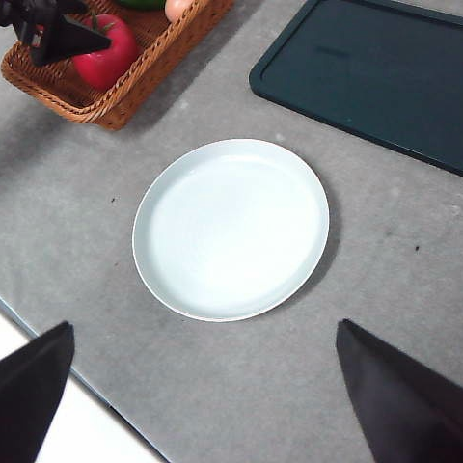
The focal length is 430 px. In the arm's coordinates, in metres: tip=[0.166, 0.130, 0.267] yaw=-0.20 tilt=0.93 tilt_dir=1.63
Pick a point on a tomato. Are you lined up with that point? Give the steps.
Tomato: at (105, 58)
Going straight down, the gripper lands at: (309, 426)
Error right in the image ≈ -0.168 m
Error up in the image ≈ 0.361 m
Image right, in the arm's axes = (cos(yaw), sin(yaw)) = (cos(-0.20), sin(-0.20)) = (0.980, -0.199)
Image up, in the arm's axes = (-sin(yaw), cos(yaw)) = (0.199, 0.980)
Move = error right × image right + error up × image up = -0.168 × (0.980, -0.199) + 0.361 × (0.199, 0.980) = (-0.093, 0.387) m
New position = tip + move = (0.166, 0.130) + (-0.093, 0.387) = (0.073, 0.517) m
Distance to move = √((-0.093)² + 0.387²) = 0.398 m
Lined up (within 0.02 m)? 0.398 ≥ 0.02, so no
